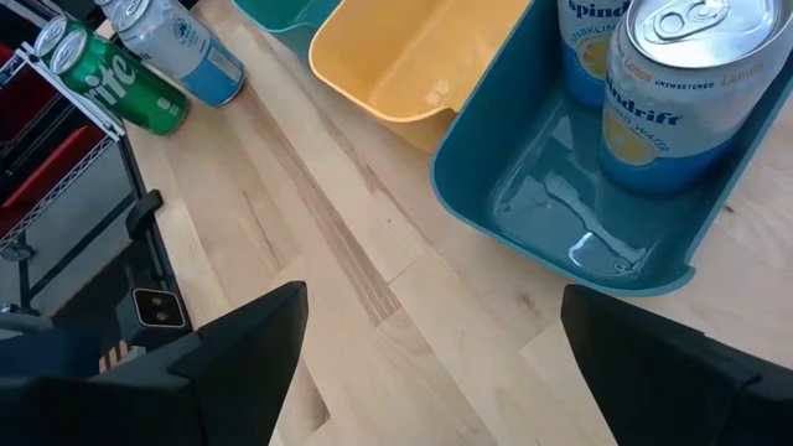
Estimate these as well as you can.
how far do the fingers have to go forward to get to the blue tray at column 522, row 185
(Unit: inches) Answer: 7.4 inches
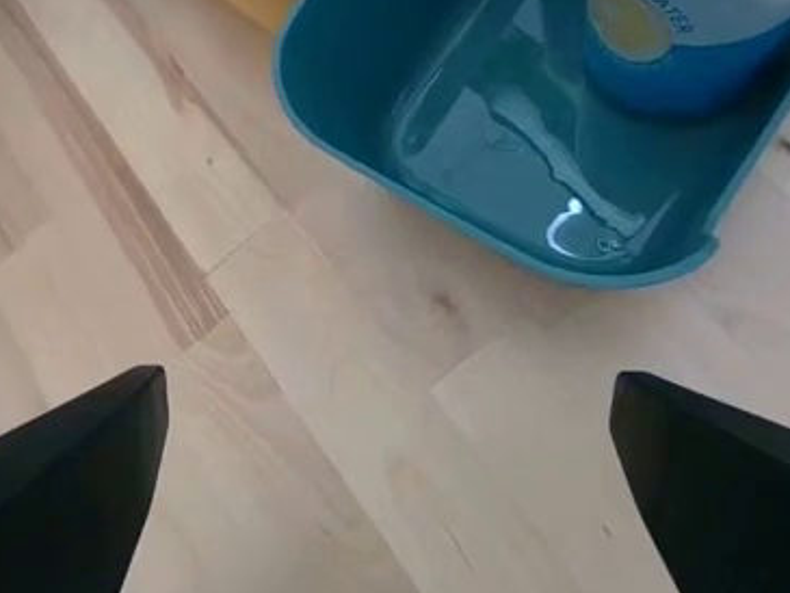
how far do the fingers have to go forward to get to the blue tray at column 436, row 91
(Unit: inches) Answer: 7.7 inches
